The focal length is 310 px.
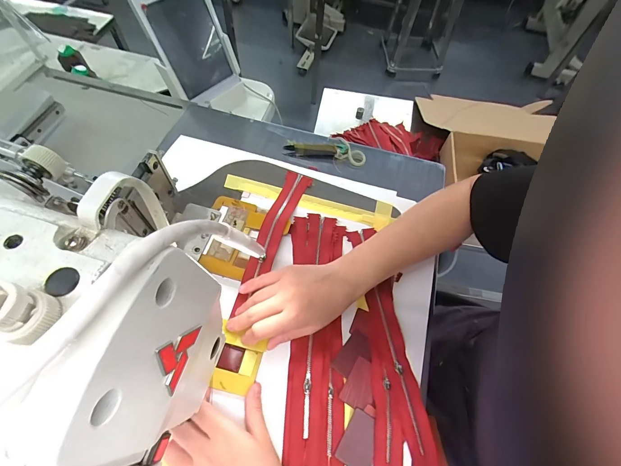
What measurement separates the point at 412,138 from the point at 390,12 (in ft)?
5.975

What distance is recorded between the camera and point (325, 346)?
1.194 feet

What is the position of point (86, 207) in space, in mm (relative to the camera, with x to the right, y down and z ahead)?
(-105, -12, 147)

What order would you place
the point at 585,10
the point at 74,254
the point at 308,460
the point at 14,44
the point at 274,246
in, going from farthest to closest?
the point at 585,10 → the point at 14,44 → the point at 274,246 → the point at 308,460 → the point at 74,254

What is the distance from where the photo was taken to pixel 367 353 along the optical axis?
36.8 centimetres

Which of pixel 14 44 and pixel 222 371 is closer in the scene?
pixel 222 371

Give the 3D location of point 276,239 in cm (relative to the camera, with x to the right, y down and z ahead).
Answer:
(-4.6, 1.0, 42.9)

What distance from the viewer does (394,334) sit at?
1.247 feet

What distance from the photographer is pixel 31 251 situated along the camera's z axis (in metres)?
0.136

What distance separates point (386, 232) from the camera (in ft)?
1.267

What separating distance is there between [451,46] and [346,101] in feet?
3.620

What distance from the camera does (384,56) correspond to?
2.234 meters

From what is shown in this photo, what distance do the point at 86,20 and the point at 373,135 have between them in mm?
1478

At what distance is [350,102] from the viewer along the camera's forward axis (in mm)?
1075

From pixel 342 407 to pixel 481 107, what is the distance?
3.803ft

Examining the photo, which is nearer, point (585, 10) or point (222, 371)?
point (222, 371)

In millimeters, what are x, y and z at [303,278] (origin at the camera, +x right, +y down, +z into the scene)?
(-8, 51, 352)

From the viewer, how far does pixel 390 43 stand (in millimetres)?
2342

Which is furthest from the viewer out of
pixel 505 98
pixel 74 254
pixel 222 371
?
pixel 505 98

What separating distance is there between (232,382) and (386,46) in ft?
8.615

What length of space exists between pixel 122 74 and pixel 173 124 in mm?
399

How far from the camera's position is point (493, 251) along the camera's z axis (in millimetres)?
376
